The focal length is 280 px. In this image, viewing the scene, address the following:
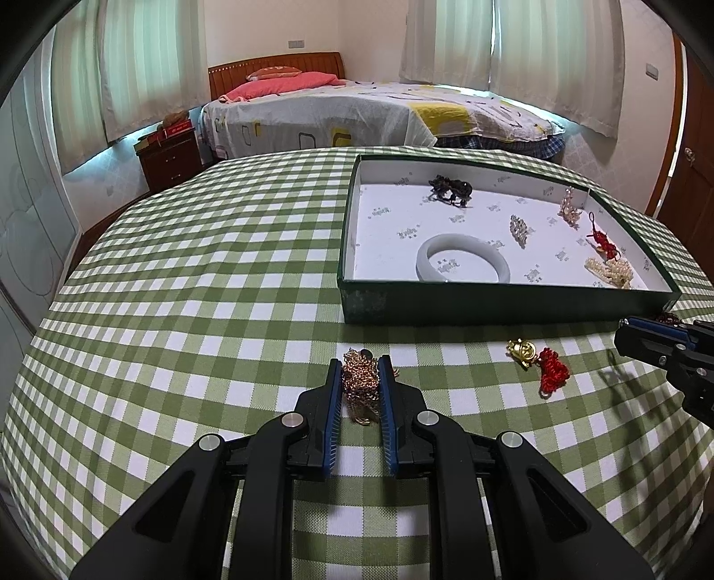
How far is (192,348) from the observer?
147 mm

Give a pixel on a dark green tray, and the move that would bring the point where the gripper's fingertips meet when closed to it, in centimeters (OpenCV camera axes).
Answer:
[491, 306], offset (7.4, -3.0, 1.1)

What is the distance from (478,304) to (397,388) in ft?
0.25

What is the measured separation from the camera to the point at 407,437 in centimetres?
7.1

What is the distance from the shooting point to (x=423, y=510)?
0.290 ft

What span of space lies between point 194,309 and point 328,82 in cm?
229.7

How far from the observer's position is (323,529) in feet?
0.27

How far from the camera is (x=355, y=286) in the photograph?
13.5 cm

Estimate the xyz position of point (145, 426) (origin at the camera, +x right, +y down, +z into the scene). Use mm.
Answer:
(-124, 74, 107)

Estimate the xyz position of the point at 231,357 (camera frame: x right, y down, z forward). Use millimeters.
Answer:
(-75, 34, 144)

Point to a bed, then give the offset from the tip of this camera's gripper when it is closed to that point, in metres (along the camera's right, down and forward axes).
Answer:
(357, 107), offset (-0.008, -0.507, 0.429)

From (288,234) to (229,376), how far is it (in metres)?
0.14

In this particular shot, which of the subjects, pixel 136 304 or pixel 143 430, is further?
pixel 136 304

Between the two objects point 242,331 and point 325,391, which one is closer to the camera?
point 325,391

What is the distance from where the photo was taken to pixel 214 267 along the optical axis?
200 millimetres

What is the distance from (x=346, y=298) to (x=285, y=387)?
56mm

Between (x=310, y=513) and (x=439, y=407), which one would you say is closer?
(x=310, y=513)

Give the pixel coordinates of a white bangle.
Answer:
(464, 263)

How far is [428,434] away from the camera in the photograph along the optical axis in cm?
7.0

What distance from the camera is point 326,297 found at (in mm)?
175

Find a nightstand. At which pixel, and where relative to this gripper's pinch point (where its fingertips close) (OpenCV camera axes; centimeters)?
(172, 154), offset (-133.1, -105.1, 125.9)
